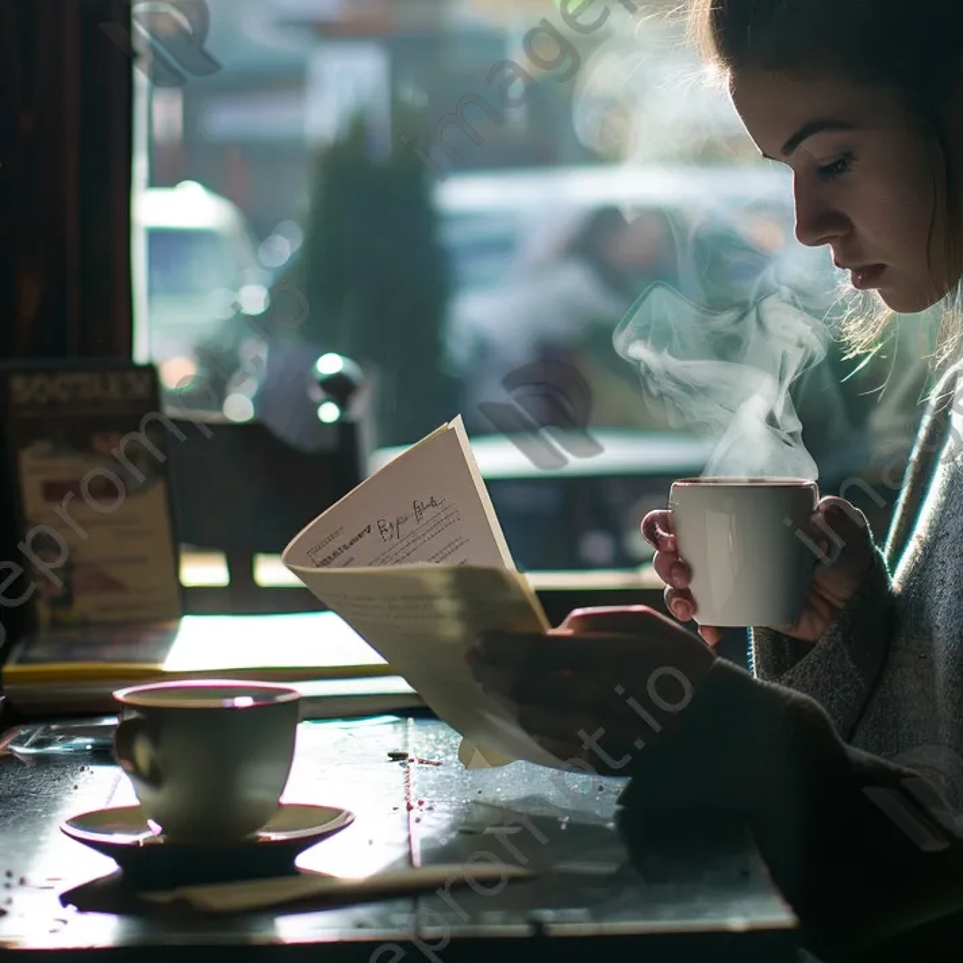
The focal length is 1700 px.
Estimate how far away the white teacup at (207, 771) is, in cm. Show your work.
Endpoints: (113, 749), (295, 749)
True size ≈ 9.0 cm
Apparent size = 295 − 113 = 182 px
Depth = focal length × true size ÷ apparent size = 1700 × 9.0 ÷ 182 = 84.1 cm
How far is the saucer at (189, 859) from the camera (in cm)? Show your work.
Endpoints: (60, 826), (351, 823)
True size ≈ 14.1 cm
Apparent size = √((351 − 60)² + (826 − 823)²) = 291 px
Depth = focal length × true size ÷ apparent size = 1700 × 14.1 ÷ 291 = 82.4 cm
